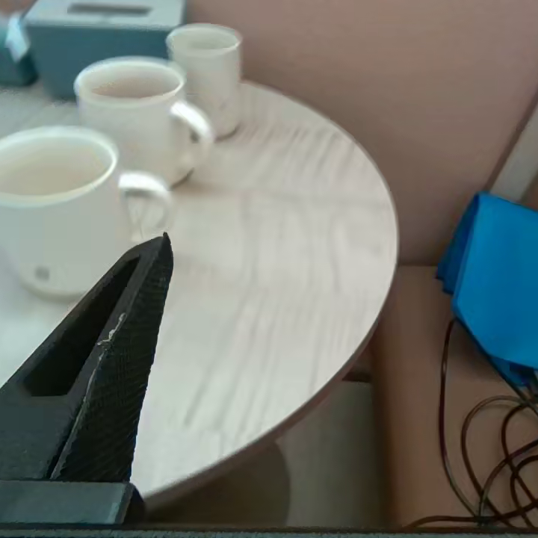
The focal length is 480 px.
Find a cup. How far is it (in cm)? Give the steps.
Location: (51, 206)
Opposite edges: (5, 249), (113, 143)
Size in pixels = sqrt((113 - 5)**2 + (249 - 143)**2) = 151 px
True size ~ 10.2 cm
Distance = focal length * true size / size in pixels = 480 * 10.2 / 151 = 32.4 cm
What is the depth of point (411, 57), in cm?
66.3
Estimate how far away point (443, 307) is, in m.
0.81
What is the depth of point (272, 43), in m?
0.67
